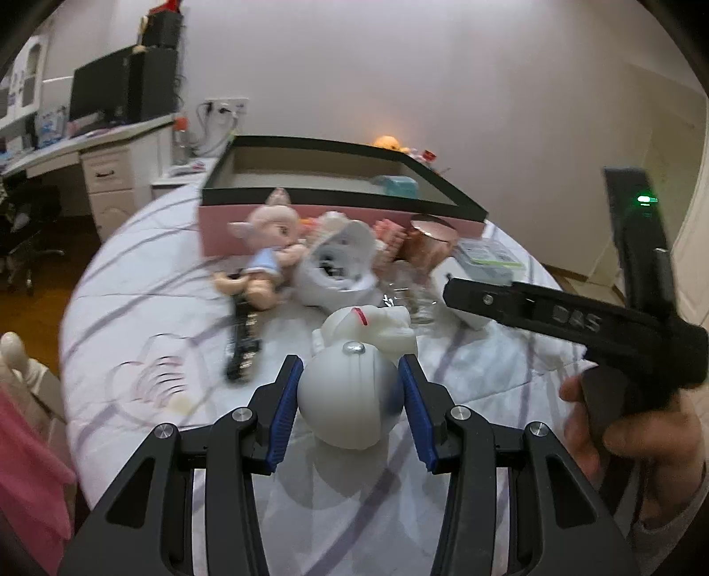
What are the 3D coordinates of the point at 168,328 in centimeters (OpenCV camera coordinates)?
(-11.1, 2.3, 14.1)

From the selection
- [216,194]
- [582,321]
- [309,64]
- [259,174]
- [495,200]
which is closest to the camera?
[582,321]

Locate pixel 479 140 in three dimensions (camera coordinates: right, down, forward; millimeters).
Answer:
(797, -916, 1333)

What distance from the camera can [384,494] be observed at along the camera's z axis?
9.9cm

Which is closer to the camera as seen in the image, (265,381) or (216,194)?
(265,381)

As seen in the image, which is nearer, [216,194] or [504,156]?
[216,194]

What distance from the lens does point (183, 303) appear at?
6.29 inches

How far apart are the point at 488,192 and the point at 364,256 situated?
5.886 feet

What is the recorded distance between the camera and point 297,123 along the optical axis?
121.3cm

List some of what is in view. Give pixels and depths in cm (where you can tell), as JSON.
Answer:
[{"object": "white round-headed figurine", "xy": [350, 398], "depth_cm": 9.1}, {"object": "desk", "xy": [111, 145]}]

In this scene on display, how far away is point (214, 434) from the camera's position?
62 millimetres

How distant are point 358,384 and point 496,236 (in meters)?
0.373

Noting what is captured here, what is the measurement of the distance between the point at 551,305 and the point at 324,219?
0.159 m

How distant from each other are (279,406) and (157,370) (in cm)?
9.3

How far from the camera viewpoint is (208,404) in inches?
4.54

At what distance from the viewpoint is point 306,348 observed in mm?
158

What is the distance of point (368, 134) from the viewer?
1.293m

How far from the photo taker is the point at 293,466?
10.3 centimetres
